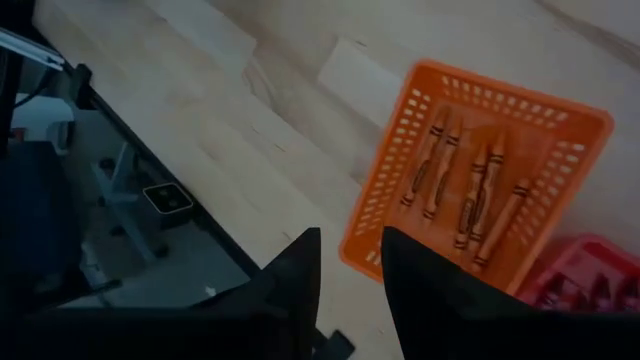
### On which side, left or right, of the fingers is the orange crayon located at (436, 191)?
right

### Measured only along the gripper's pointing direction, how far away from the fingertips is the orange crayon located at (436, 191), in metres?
0.143 m

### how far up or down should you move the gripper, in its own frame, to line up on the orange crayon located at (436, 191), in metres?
down 0.042 m

